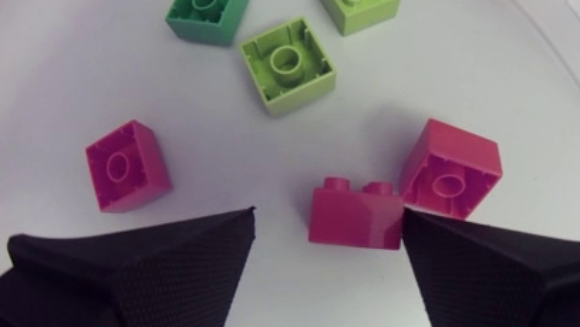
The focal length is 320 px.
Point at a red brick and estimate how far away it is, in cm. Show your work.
Position in the image: (356, 213)
Endpoints: (310, 208), (402, 218)
Apparent size = √((402 - 310)² + (218 - 208)²) = 93 px
Physical size ≈ 3.2 cm
Distance = focal length · physical size / apparent size = 320 · 3.2 / 93 = 11.0 cm
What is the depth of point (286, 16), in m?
0.16
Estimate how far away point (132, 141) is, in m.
0.13
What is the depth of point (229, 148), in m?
0.14
